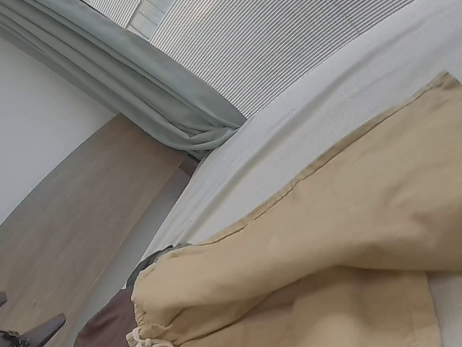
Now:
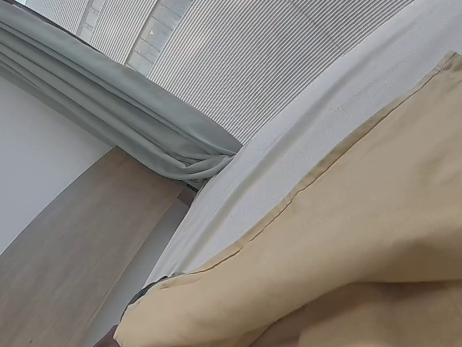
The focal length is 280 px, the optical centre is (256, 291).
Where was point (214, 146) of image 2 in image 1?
[217, 118]
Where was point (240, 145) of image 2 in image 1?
[243, 118]
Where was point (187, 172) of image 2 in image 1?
[190, 143]
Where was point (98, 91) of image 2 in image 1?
[104, 58]
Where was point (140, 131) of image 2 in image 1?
[145, 100]
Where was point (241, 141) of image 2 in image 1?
[244, 114]
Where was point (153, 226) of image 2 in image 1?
[154, 194]
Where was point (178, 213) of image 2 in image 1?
[179, 182]
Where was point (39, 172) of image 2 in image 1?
[43, 138]
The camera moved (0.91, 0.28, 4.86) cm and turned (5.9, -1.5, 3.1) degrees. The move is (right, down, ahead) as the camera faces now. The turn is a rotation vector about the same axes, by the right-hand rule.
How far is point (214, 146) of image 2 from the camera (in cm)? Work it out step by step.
In image 1: (217, 118)
Lens distortion: too large to triangulate
Depth by eye ≈ 113.8 cm
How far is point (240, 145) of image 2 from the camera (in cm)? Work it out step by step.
In image 1: (243, 118)
Lens distortion: too large to triangulate
Depth by eye ≈ 118.7 cm
